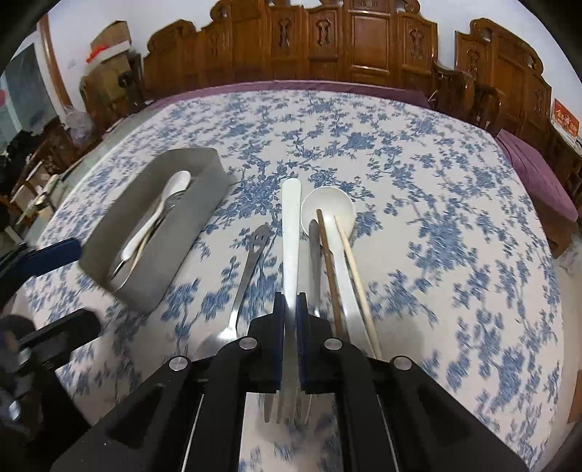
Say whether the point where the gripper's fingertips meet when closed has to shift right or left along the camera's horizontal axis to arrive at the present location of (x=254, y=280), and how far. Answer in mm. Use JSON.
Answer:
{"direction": "left", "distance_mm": 34}

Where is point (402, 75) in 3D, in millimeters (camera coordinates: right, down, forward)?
(560, -845, 766)

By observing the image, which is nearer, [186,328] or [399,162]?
[186,328]

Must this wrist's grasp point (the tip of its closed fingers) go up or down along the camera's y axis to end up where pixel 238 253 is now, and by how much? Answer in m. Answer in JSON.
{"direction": "up", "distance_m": 0.028}

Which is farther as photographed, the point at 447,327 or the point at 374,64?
the point at 374,64

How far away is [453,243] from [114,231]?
414 millimetres

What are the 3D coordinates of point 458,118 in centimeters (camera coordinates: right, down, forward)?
(50.4, -37.8, 44.5)

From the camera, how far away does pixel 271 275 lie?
8.07 inches

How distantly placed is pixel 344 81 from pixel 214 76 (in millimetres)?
839

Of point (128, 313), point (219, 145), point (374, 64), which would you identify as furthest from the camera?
point (374, 64)

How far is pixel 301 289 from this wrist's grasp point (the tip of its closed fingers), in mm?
65

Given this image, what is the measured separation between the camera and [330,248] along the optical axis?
7.97 inches

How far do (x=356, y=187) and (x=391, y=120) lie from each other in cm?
24.9

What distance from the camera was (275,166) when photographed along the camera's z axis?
301 millimetres

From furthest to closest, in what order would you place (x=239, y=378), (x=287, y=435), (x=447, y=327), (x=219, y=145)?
(x=219, y=145) > (x=447, y=327) > (x=287, y=435) > (x=239, y=378)

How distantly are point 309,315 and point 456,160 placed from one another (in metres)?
0.381

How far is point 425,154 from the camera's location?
0.299 m

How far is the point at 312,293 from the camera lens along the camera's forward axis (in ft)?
0.625

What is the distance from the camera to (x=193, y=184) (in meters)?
0.213

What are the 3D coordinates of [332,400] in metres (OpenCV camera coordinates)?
(0.032, 0.117, 0.137)

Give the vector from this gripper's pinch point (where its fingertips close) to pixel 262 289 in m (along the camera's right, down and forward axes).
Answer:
(-0.026, 0.003, 0.068)

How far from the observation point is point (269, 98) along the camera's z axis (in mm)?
494

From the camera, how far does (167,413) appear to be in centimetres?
4.2

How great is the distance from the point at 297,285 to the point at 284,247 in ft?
0.078

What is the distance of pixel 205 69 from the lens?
3.526ft

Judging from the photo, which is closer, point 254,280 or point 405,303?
point 405,303

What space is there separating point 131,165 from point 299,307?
1.649 feet
